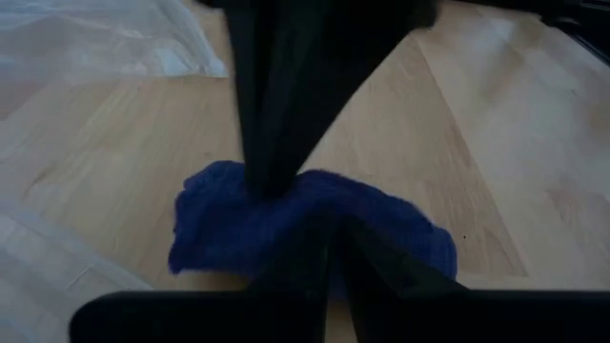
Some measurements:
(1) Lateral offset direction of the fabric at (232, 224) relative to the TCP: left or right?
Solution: left
